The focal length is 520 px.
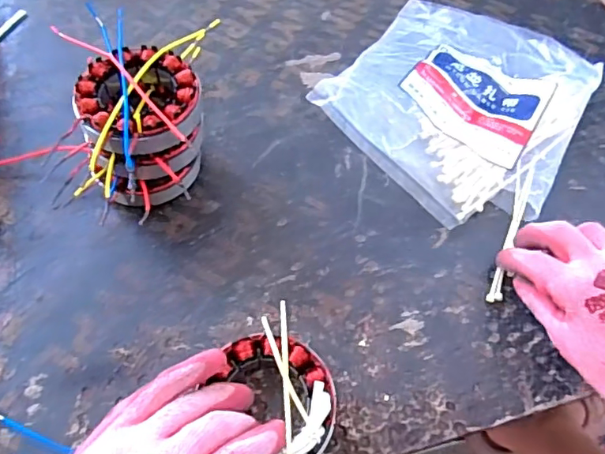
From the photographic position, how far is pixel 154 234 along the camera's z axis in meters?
0.412

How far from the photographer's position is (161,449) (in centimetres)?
26.0

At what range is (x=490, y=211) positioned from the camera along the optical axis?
0.431 m

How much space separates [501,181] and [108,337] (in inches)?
13.09

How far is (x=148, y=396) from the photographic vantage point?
0.924 feet

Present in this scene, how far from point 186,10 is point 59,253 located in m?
0.299

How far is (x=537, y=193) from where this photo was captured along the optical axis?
42.4cm

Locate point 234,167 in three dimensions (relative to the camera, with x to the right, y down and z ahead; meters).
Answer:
(-0.059, -0.052, 0.447)

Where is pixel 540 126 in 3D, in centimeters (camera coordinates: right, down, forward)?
(20.6, -8.7, 44.9)

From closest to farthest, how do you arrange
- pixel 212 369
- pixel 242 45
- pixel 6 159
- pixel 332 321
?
pixel 212 369 < pixel 332 321 < pixel 6 159 < pixel 242 45

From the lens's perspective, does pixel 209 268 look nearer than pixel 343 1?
Yes

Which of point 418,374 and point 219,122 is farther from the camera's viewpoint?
point 219,122

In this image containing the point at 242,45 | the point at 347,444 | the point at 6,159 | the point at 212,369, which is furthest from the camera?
the point at 242,45

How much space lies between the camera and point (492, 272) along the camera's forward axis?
404mm

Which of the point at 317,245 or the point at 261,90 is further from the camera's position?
the point at 261,90

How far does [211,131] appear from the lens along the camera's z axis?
46.3 centimetres

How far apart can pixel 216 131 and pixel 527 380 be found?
1.044 feet

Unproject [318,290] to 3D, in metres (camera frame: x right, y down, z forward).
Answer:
(0.012, 0.048, 0.395)

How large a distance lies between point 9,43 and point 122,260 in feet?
0.941

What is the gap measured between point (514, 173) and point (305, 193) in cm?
17.7

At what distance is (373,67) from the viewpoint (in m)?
0.430

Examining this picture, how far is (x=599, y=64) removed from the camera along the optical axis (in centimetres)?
50.8

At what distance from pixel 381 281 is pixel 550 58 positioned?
298mm
